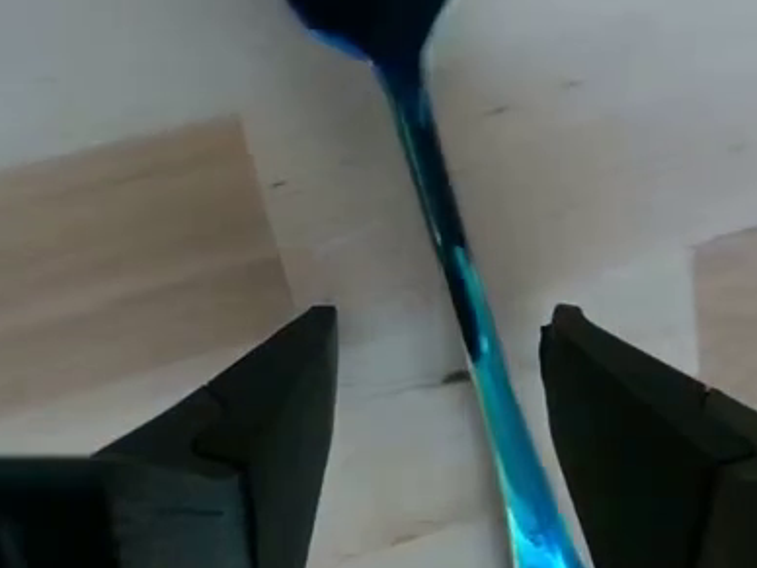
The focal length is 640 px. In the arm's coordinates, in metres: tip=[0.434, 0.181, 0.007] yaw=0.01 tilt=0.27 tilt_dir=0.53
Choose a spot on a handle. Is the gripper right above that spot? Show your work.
Handle: pixel (473, 313)
Where the gripper would land: (426, 323)
Offset right in the image ≈ 0.007 m
Offset up in the image ≈ 0.002 m
Image right, in the arm's axes = (cos(yaw), sin(yaw)) = (cos(0.01), sin(0.01)) = (1.000, 0.010)
Image up, in the arm's axes = (-sin(yaw), cos(yaw)) = (-0.010, 1.000)
Move = offset right × image right + offset up × image up = 0.007 × (1.000, 0.010) + 0.002 × (-0.010, 1.000) = (0.007, 0.002) m
New position = tip + move = (0.434, 0.181) + (0.007, 0.002) = (0.441, 0.183) m
Length of the move = √(0.007² + 0.002²) = 0.007 m
Lined up (within 0.02 m)? 0.007 < 0.02, so yes
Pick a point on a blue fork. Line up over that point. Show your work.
Blue fork: pixel (418, 166)
Where the gripper would land: (426, 323)
Offset right in the image ≈ -0.004 m
Offset up in the image ≈ 0.028 m
Image right, in the arm's axes = (cos(yaw), sin(yaw)) = (cos(0.01), sin(0.01)) = (1.000, 0.010)
Image up, in the arm's axes = (-sin(yaw), cos(yaw)) = (-0.010, 1.000)
Move = offset right × image right + offset up × image up = -0.004 × (1.000, 0.010) + 0.028 × (-0.010, 1.000) = (-0.004, 0.028) m
New position = tip + move = (0.434, 0.181) + (-0.004, 0.028) = (0.430, 0.209) m
Length of the move = √((-0.004)² + 0.028²) = 0.028 m
Lined up before the move (within 0.02 m)? 0.028 ≥ 0.02, so no
